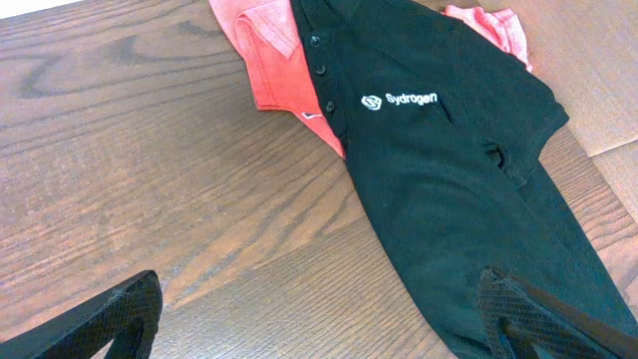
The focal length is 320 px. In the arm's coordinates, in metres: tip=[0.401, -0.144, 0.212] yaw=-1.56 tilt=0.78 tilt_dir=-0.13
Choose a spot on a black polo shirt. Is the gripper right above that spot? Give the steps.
Black polo shirt: at (444, 118)
Where the gripper would land: (282, 294)
Offset right in the picture: about 0.168 m
Offset up in the picture: about 0.185 m
Picture right, in the arm's axes = (cos(yaw), sin(yaw)) = (cos(-1.56), sin(-1.56)) = (0.011, -1.000)
Picture up, in the arm's axes = (-sin(yaw), cos(yaw)) = (1.000, 0.011)
Move = offset right * picture right + offset up * picture up = 0.168 * (0.011, -1.000) + 0.185 * (1.000, 0.011) = (0.187, -0.166) m
New position = tip + move = (0.401, -0.144) + (0.187, -0.166) = (0.588, -0.310) m
Distance to move = sqrt(0.187^2 + (-0.166)^2) = 0.250 m
Lined up (within 0.02 m)? 0.250 >= 0.02, so no
